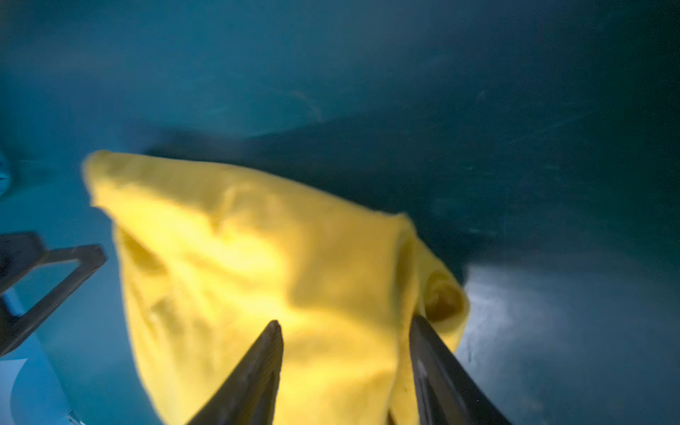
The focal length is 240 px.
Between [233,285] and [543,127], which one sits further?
[233,285]

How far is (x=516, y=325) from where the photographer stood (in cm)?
10.2

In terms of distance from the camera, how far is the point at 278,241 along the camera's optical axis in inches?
4.31

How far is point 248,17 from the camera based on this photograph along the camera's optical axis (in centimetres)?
11.4

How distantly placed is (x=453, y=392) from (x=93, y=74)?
272mm

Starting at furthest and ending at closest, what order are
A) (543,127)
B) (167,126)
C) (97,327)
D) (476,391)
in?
1. (97,327)
2. (167,126)
3. (543,127)
4. (476,391)

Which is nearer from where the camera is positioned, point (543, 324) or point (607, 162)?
point (607, 162)

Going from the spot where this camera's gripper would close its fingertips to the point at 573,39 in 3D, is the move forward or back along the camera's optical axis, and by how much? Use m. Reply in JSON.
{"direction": "back", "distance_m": 0.021}

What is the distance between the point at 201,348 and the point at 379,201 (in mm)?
146

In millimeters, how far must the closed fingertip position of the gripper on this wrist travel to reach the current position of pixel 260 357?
32

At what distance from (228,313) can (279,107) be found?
114mm

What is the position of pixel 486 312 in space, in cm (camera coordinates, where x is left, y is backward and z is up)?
(-6.5, -10.6, -4.7)

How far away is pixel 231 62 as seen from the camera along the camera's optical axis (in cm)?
12.4

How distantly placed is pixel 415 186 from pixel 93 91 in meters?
0.24

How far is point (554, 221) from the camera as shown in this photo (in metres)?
0.09

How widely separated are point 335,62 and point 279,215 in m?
0.07

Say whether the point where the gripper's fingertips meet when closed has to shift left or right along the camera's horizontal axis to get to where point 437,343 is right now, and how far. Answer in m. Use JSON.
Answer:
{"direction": "right", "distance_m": 0.033}

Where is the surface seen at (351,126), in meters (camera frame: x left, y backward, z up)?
(-0.006, -0.108, 0.031)

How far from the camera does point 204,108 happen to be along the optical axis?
0.14m

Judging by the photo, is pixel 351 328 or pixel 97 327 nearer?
pixel 351 328

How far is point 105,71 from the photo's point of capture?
0.17m

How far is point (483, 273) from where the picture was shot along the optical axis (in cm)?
10.2

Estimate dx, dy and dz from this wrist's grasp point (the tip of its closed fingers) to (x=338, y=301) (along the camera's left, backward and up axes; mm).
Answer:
(-1, -2, 12)

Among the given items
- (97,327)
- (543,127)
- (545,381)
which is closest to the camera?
(543,127)

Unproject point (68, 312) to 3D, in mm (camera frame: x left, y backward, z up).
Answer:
(393, -344, -152)

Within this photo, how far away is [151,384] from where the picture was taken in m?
0.18

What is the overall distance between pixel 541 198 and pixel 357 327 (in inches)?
3.22
